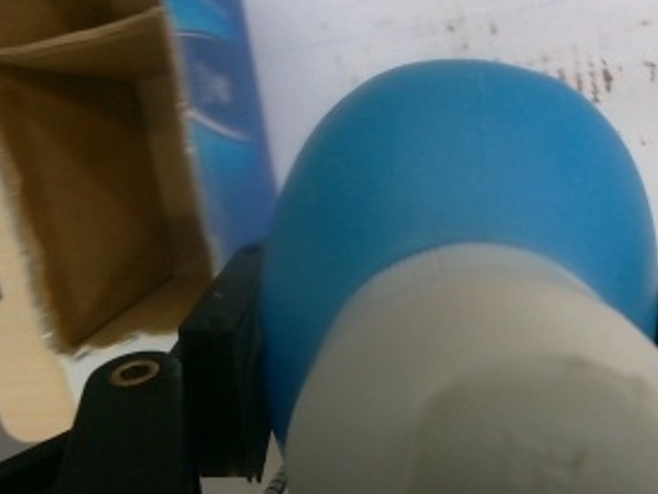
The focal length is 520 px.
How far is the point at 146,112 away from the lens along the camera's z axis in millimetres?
410

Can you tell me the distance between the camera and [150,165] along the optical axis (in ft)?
1.358

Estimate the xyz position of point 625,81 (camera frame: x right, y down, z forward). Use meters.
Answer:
(0.223, -0.124, 0.365)

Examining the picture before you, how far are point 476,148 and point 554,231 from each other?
0.017 metres

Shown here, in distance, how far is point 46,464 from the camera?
0.071 meters

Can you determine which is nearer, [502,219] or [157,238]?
[502,219]

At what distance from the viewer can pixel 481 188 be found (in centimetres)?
7.3

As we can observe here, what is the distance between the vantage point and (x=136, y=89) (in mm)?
404

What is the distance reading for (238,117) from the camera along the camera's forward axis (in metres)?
0.329

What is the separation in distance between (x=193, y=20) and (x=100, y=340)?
185 mm

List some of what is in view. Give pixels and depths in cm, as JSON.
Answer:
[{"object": "open cardboard box", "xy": [77, 155], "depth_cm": 32.3}, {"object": "white cap", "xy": [492, 404], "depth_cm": 4.9}]

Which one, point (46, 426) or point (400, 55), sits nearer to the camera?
point (400, 55)

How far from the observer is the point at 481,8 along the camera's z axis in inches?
14.47

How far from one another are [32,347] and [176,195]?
8.15 inches

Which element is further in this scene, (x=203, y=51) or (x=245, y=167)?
(x=245, y=167)

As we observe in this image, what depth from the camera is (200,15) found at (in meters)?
0.281

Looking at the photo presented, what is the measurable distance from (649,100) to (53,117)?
0.404m

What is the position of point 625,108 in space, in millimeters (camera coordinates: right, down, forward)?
(225, -106, 369)
